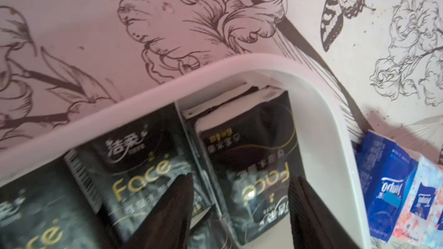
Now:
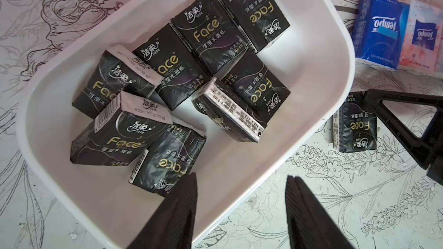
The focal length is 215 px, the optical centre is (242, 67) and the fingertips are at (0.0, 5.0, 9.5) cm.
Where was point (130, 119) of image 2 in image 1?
out of view
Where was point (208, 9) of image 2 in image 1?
[158, 139]
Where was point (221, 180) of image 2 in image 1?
out of view
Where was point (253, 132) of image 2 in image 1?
out of view
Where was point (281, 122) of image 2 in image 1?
out of view
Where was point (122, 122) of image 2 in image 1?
out of view
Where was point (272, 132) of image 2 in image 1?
out of view
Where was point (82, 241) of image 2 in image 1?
out of view
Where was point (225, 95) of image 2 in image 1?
out of view
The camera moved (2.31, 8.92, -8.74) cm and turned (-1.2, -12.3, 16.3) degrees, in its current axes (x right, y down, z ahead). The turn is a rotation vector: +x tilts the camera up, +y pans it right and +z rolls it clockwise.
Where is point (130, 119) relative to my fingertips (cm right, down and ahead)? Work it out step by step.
Same point in image 1: out of view, so can't triangulate
Depth by eye ≈ 15.7 cm
Right of the camera ≈ -8.2 cm
Down from the camera ≈ 3.6 cm
Offset = (right, down, depth) − fingertips = (-8.2, 3.6, 15.7) − (0.0, 5.0, 9.5) = (-8.2, -1.4, 6.2) cm
If I closed now, would that point be between the fingertips? no
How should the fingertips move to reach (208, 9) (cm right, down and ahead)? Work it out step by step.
Same point in image 1: (158, 139)
Lens distortion: small
Without the rotation = (158, 139) rotated by (1.2, 12.3, -16.3) degrees = (229, 144)
Parallax in y = 144 − 9 = 135 px
Pixels from centre = 144 − 67 = 77 px
Depth = (focal length × move down − pixels from centre × move ahead) / parallax = (215 × 8.92 − 77 × (-8.74)) / 135 = (1917.8 − (-672.98)) / 135 = 2590.78 / 135 = 19.2 cm
Right of the camera ≈ -3.0 cm
Down from the camera ≈ -4.9 cm
Offset = (right, down, depth) − fingertips = (-3.0, -4.9, 19.2) − (0.0, 5.0, 9.5) = (-3.0, -9.9, 9.7) cm
If I closed now, would that point be between the fingertips? no
